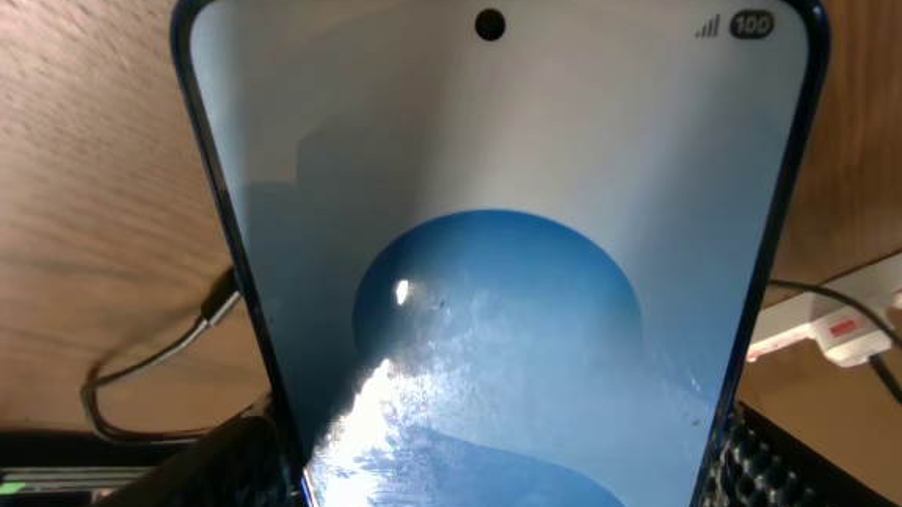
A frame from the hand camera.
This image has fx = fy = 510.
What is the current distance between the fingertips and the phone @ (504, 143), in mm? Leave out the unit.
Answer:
55
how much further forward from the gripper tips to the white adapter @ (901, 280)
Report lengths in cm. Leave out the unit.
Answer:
25.9
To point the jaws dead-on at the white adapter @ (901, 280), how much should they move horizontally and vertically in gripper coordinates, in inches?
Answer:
11.6 right, 4.6 down
